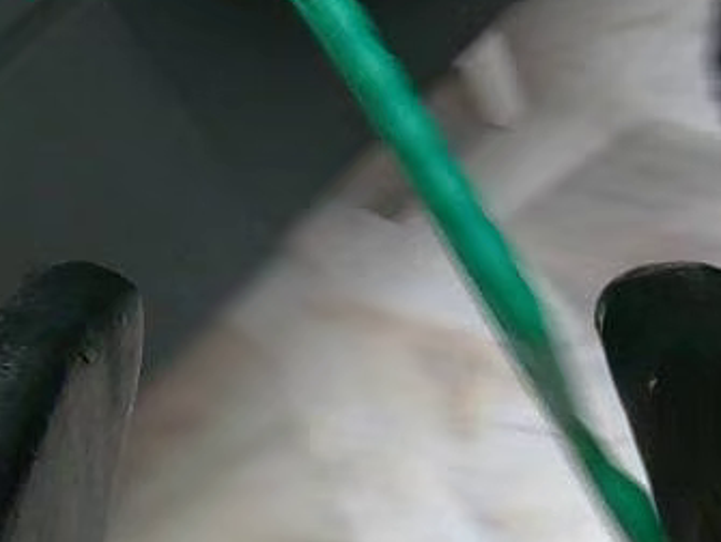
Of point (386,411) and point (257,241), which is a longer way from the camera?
Point (386,411).
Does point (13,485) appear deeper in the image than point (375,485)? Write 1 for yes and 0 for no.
0
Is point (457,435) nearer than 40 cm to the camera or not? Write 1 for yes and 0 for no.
0
